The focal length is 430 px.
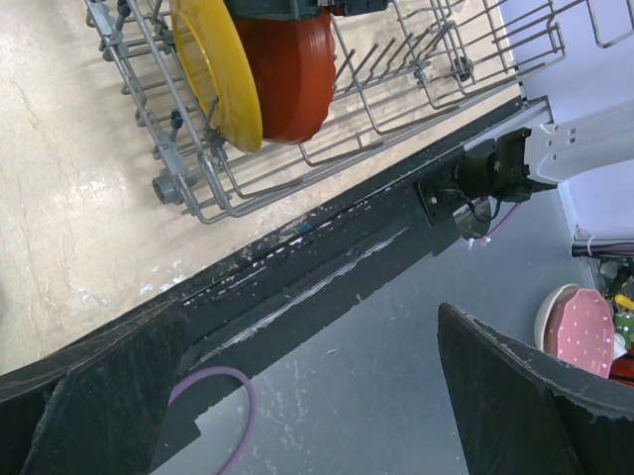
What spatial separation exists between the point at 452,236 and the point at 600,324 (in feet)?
1.274

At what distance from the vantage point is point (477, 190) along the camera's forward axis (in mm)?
602

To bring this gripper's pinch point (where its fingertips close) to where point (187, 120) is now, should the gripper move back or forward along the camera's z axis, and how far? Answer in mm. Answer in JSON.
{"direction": "forward", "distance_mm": 144}

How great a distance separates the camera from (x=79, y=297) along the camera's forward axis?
386 mm

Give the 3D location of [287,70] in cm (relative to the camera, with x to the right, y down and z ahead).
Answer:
(-2.1, -12.0, 30.8)

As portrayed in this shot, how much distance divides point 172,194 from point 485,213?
1.612ft

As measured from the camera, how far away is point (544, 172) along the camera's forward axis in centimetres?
48.8

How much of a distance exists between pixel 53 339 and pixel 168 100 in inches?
9.67

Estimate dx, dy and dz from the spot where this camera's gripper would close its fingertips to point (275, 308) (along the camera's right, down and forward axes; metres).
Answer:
(-0.044, 0.055, 0.335)

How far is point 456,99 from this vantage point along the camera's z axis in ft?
2.114

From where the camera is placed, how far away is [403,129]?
1.937ft

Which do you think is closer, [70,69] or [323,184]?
[70,69]

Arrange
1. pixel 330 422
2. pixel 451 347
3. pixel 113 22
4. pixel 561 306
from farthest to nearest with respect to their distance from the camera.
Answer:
pixel 561 306 > pixel 330 422 > pixel 113 22 > pixel 451 347

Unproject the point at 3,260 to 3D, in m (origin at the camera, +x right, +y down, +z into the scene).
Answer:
(-0.258, 0.019, 0.357)

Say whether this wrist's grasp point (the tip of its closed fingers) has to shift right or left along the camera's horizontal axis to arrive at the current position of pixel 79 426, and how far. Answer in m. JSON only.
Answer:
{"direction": "left", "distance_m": 0.045}

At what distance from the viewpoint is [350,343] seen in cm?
53.4

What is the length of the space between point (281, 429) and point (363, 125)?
15.23 inches

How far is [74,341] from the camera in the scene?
38.3 centimetres

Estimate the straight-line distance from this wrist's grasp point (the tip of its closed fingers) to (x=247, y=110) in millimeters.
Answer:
203

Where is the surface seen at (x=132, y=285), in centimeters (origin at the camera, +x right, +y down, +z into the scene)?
(-17.5, 4.6, 41.0)

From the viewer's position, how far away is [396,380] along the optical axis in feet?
1.882

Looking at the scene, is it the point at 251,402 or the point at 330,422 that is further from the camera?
the point at 330,422

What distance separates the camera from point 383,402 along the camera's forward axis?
562 mm

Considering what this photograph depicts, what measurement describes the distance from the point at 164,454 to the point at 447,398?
401 millimetres

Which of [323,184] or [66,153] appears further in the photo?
[323,184]

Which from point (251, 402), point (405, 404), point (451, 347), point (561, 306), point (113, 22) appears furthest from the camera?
point (561, 306)
